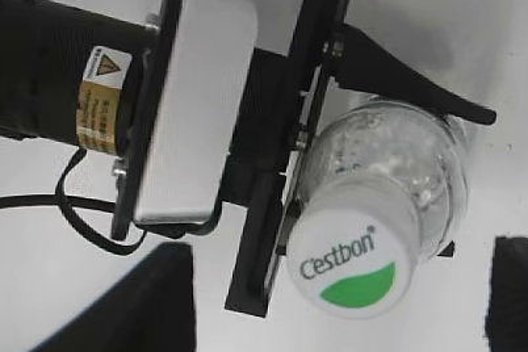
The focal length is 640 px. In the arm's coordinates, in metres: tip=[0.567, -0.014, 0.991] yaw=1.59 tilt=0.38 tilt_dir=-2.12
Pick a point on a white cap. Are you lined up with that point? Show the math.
White cap: at (353, 242)
Going straight down, the gripper lands at: (382, 234)
Gap right in the image ≈ -0.007 m
Gap up in the image ≈ -0.003 m
Image right, in the arm's axes = (cos(yaw), sin(yaw)) = (cos(1.59), sin(1.59)) = (-0.019, 1.000)
Image up, in the arm's axes = (-sin(yaw), cos(yaw)) = (-1.000, -0.019)
Move = gap right · image right + gap up · image up = -0.007 · (-0.019, 1.000) + (-0.003) · (-1.000, -0.019) = (0.003, -0.007) m
New position = tip + move = (0.567, -0.014) + (0.003, -0.007) = (0.570, -0.021) m
Distance to move = √(0.003² + (-0.007)²) = 0.008 m
Lined up (within 0.02 m)? 0.008 < 0.02, so yes
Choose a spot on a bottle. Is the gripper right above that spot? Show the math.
Bottle: at (382, 181)
Going straight down, the gripper lands at: (382, 234)
Gap right in the image ≈ -0.005 m
Gap up in the image ≈ 0.007 m
Image right, in the arm's axes = (cos(yaw), sin(yaw)) = (cos(1.59), sin(1.59)) = (-0.019, 1.000)
Image up, in the arm's axes = (-sin(yaw), cos(yaw)) = (-1.000, -0.019)
Move = gap right · image right + gap up · image up = -0.005 · (-0.019, 1.000) + 0.007 · (-1.000, -0.019) = (-0.007, -0.005) m
New position = tip + move = (0.567, -0.014) + (-0.007, -0.005) = (0.560, -0.019) m
Distance to move = √((-0.007)² + (-0.005)²) = 0.009 m
Lined up (within 0.02 m)? 0.009 < 0.02, so yes
